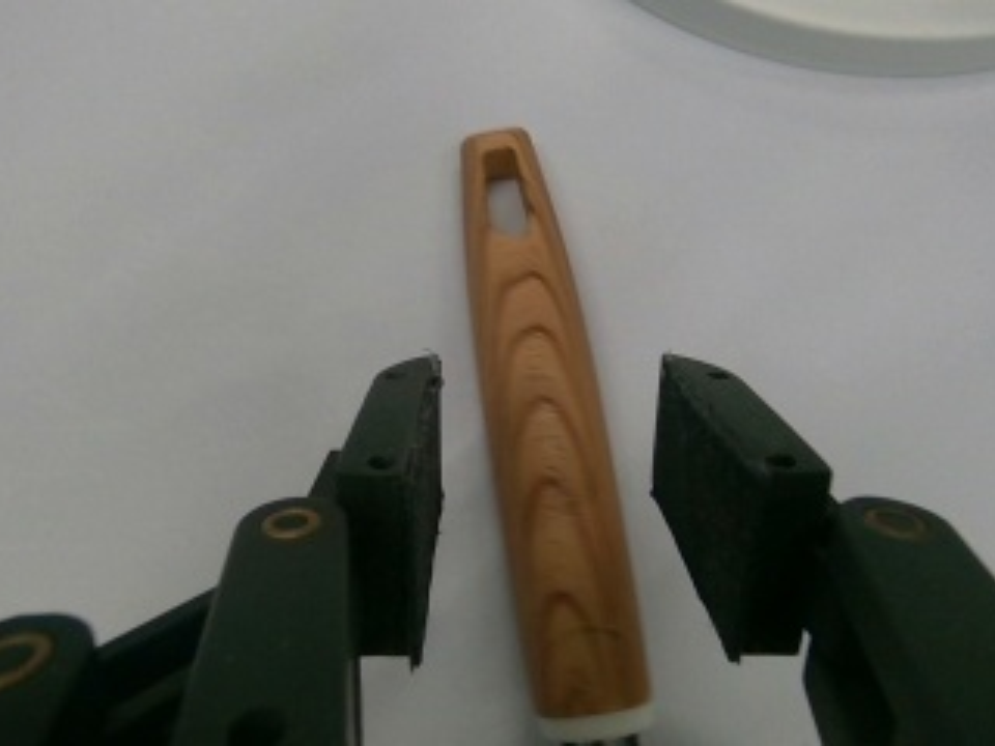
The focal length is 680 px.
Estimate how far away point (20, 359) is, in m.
0.156
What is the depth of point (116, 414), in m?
0.152
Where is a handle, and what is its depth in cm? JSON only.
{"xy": [536, 359], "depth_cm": 13.6}
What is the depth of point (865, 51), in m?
0.160
